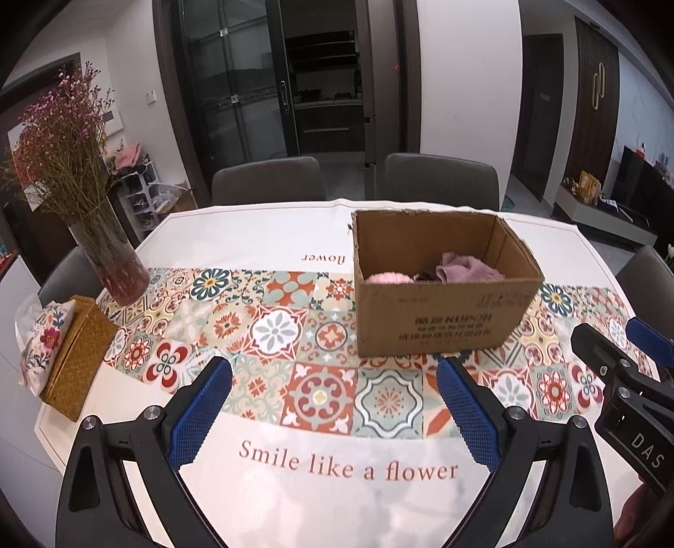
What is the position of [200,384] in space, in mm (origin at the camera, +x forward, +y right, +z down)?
(84, -51, 37)

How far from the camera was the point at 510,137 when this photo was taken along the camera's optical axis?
41.58 inches

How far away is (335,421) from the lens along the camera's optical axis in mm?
302

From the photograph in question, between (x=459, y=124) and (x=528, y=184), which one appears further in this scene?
(x=528, y=184)

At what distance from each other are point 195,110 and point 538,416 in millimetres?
2128

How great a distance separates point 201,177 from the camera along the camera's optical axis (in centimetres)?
163.5

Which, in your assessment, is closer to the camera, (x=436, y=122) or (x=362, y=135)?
(x=436, y=122)

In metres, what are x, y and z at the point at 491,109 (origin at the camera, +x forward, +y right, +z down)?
(0.977, 0.869, -0.977)

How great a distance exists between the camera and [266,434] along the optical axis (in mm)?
292

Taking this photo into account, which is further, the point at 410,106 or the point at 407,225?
the point at 410,106

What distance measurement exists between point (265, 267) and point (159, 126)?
1.69m

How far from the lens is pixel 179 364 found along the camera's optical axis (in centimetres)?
37.2

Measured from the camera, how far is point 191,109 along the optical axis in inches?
49.71

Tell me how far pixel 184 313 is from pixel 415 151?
54.74 inches

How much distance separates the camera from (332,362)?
1.195ft

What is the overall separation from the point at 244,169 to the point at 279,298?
19.81 inches

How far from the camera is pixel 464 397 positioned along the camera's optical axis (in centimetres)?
8.3

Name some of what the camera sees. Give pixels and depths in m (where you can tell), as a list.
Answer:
- woven tissue box (78,358)
- tablecloth (295,498): 0.231 m
